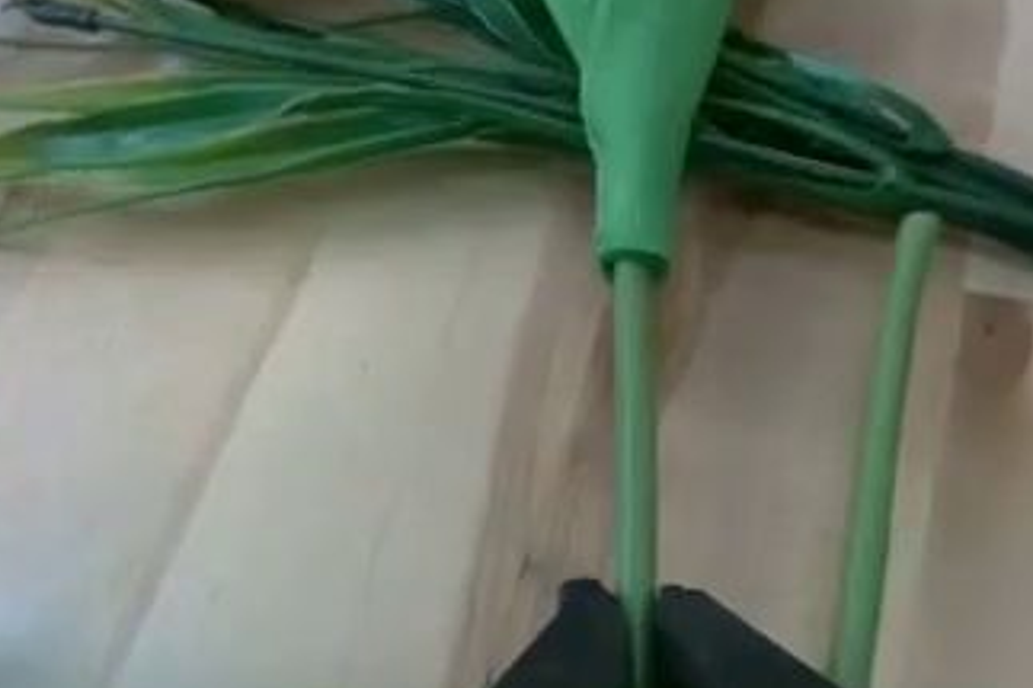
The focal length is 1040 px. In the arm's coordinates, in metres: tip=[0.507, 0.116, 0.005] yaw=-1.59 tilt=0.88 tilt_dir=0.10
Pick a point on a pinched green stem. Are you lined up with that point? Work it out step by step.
Pinched green stem: pixel (631, 440)
Where the gripper would land, going straight down: (644, 641)
Offset right in the image ≈ 0.000 m
Offset up in the image ≈ 0.020 m
Image right, in the arm's axes = (cos(yaw), sin(yaw)) = (cos(-1.59), sin(-1.59)) = (-0.019, -1.000)
Image up, in the arm's axes = (-sin(yaw), cos(yaw)) = (1.000, -0.019)
Move = offset right × image right + offset up × image up = 0.000 × (-0.019, -1.000) + 0.020 × (1.000, -0.019) = (0.020, 0.000) m
Target = tip + move = (0.507, 0.116) + (0.020, 0.000) = (0.527, 0.116) m
Length of the move = √(0.020² + 0.000²) = 0.02000 m
Lined up (within 0.02 m)? 0.02000 ≥ 0.02, so no
